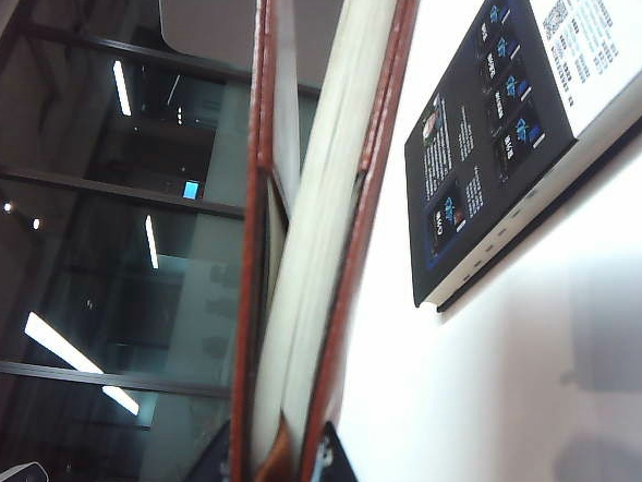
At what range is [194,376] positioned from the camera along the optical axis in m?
2.923

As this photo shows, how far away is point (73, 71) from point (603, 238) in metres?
4.044

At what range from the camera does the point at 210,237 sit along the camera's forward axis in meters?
3.237

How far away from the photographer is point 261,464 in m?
0.083

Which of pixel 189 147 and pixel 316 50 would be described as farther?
pixel 189 147

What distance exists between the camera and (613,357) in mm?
215

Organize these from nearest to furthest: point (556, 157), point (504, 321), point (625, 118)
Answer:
point (625, 118)
point (556, 157)
point (504, 321)

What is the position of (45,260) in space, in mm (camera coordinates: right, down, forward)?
(-1723, 118, 3123)

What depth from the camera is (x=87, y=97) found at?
138.90 inches

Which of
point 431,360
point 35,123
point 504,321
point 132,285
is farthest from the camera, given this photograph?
point 35,123

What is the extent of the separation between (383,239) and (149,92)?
347.2 cm

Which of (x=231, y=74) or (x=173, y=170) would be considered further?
(x=231, y=74)

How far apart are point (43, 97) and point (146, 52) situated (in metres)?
0.774

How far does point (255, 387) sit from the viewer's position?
85mm

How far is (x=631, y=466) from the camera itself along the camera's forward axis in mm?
196

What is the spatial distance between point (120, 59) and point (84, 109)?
1.560ft

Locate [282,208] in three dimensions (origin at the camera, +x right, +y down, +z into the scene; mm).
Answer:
(-8, -7, 102)

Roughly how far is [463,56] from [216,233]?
2.983 metres

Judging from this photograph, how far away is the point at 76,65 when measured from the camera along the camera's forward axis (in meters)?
3.594

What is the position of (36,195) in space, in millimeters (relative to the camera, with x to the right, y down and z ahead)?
(-1845, -294, 3231)

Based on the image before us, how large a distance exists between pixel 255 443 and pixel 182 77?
12.894 ft

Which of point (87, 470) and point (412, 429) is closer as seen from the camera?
point (412, 429)

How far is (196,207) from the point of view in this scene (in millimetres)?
3273
